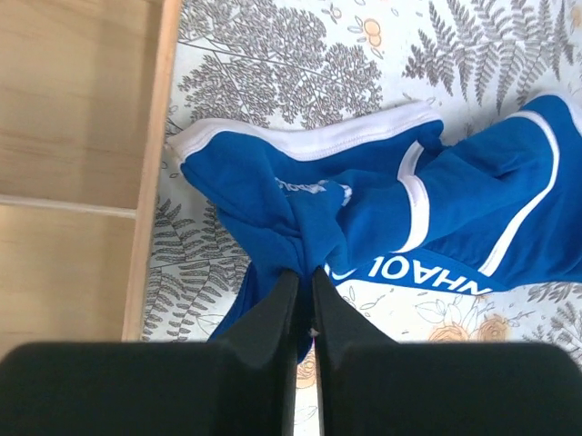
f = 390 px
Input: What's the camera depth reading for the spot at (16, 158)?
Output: ~18.8cm
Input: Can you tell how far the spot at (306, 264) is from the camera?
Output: ~14.1cm
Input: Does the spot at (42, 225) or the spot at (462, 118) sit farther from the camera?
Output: the spot at (462, 118)
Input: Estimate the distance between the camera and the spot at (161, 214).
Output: ~21.1cm
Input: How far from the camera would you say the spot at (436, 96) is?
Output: ~25.7cm
